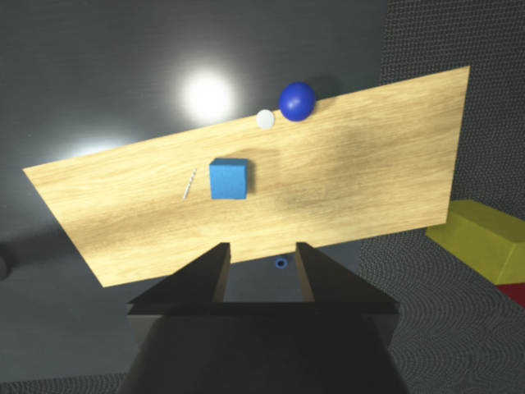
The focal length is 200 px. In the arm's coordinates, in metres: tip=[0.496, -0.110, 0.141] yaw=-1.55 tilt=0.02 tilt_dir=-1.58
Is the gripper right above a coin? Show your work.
Coin: pixel (265, 119)
Spot straight below the gripper: (260, 169)
Gap right in the picture ≈ 0.007 m
Gap up in the picture ≈ 0.067 m
Picture right, in the arm's axes = (cos(yaw), sin(yaw)) = (cos(-1.55), sin(-1.55)) = (0.021, -1.000)
Picture up, in the arm's axes = (-sin(yaw), cos(yaw)) = (1.000, 0.021)
Move = gap right × picture right + gap up × picture up = 0.007 × (0.021, -1.000) + 0.067 × (1.000, 0.021) = (0.067, -0.006) m
New position = tip + move = (0.496, -0.110) + (0.067, -0.006) = (0.563, -0.116) m
Distance to move = √(0.067² + (-0.006)²) = 0.067 m
Lined up (within 0.02 m)? 0.067 ≥ 0.02, so no
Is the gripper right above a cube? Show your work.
Cube: pixel (228, 178)
Spot straight below the gripper: (260, 169)
Gap right in the picture ≈ -0.040 m
Gap up in the picture ≈ 0.001 m
Picture right, in the arm's axes = (cos(yaw), sin(yaw)) = (cos(-1.55), sin(-1.55)) = (0.021, -1.000)
Picture up, in the arm's axes = (-sin(yaw), cos(yaw)) = (1.000, 0.021)
Move = gap right × picture right + gap up × picture up = -0.040 × (0.021, -1.000) + 0.001 × (1.000, 0.021) = (0.000, 0.040) m
New position = tip + move = (0.496, -0.110) + (0.000, 0.040) = (0.496, -0.070) m
Distance to move = √(0.000² + 0.040²) = 0.040 m
Lined up (within 0.02 m)? 0.040 ≥ 0.02, so no
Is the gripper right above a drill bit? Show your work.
Drill bit: pixel (189, 185)
Spot straight below the gripper: (260, 169)
Gap right in the picture ≈ -0.103 m
Gap up in the picture ≈ -0.021 m
Picture right, in the arm's axes = (cos(yaw), sin(yaw)) = (cos(-1.55), sin(-1.55)) = (0.021, -1.000)
Picture up, in the arm's axes = (-sin(yaw), cos(yaw)) = (1.000, 0.021)
Move = gap right × picture right + gap up × picture up = -0.103 × (0.021, -1.000) + (-0.021) × (1.000, 0.021) = (-0.023, 0.103) m
New position = tip + move = (0.496, -0.110) + (-0.023, 0.103) = (0.473, -0.007) m
Distance to move = √((-0.023)² + 0.103²) = 0.106 m
Lined up (within 0.02 m)? 0.106 ≥ 0.02, so no
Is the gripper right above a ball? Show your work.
Ball: pixel (297, 102)
Spot straight below the gripper: (260, 169)
Gap right in the picture ≈ 0.040 m
Gap up in the picture ≈ 0.085 m
Picture right, in the arm's axes = (cos(yaw), sin(yaw)) = (cos(-1.55), sin(-1.55)) = (0.021, -1.000)
Picture up, in the arm's axes = (-sin(yaw), cos(yaw)) = (1.000, 0.021)
Move = gap right × picture right + gap up × picture up = 0.040 × (0.021, -1.000) + 0.085 × (1.000, 0.021) = (0.086, -0.038) m
New position = tip + move = (0.496, -0.110) + (0.086, -0.038) = (0.582, -0.148) m
Distance to move = √(0.086² + (-0.038)²) = 0.094 m
Lined up (within 0.02 m)? 0.094 ≥ 0.02, so no
